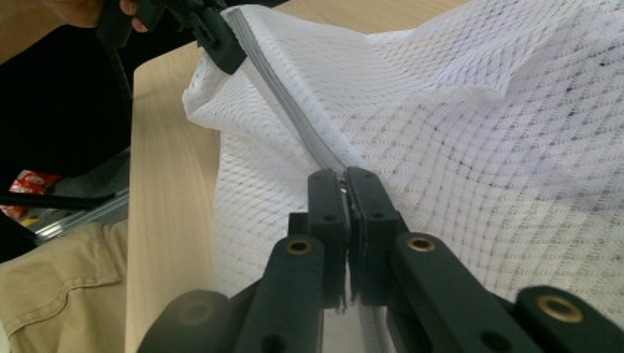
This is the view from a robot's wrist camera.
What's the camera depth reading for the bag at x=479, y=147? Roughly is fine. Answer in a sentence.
It's 17 centimeters away.

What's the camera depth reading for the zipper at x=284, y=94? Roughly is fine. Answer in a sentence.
It's 16 centimeters away.

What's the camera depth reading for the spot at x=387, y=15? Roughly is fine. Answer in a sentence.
It's 37 centimeters away.

